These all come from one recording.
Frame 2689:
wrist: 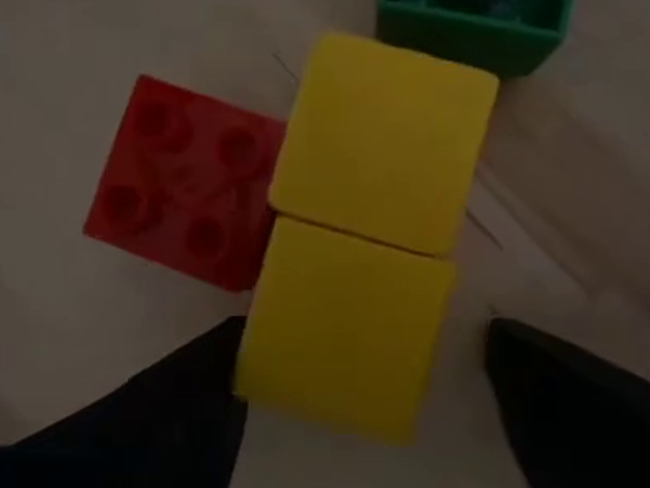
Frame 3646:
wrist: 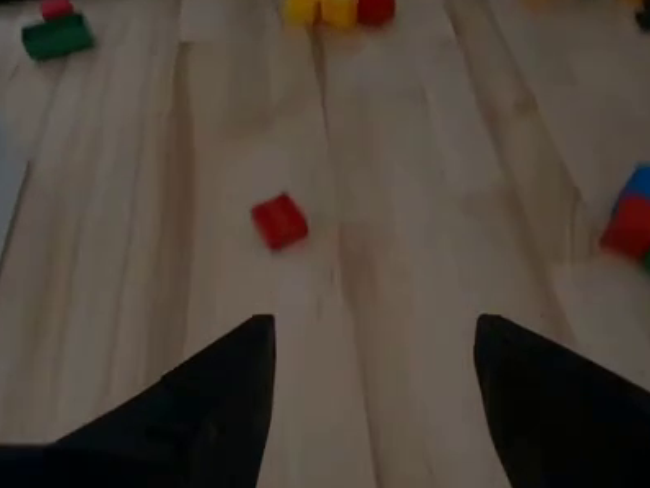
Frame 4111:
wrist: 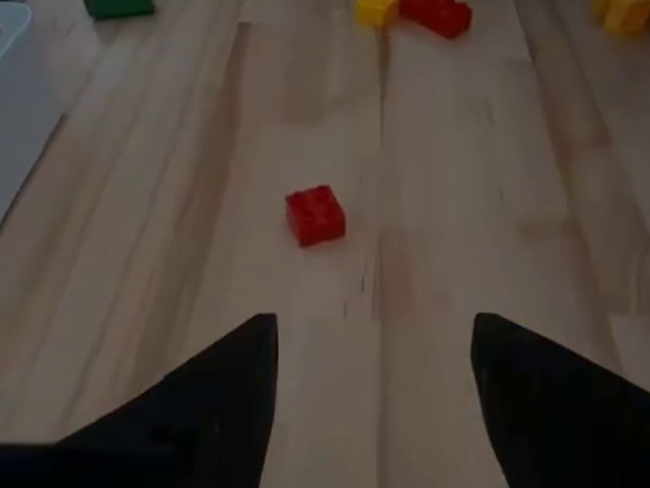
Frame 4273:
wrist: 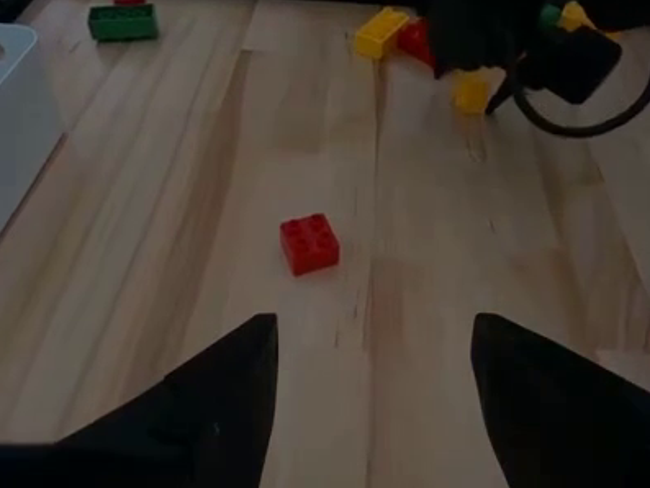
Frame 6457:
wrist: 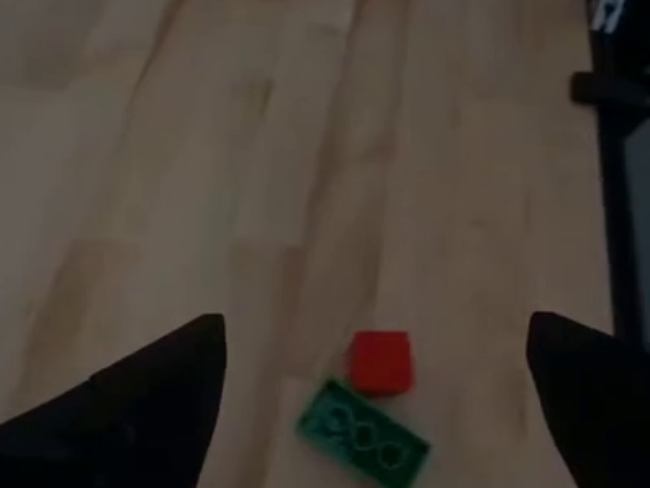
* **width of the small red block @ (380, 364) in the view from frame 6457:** 0.035 m
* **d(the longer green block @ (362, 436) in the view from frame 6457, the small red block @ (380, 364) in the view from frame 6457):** 0.037 m
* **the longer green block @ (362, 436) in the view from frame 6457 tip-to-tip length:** 0.064 m
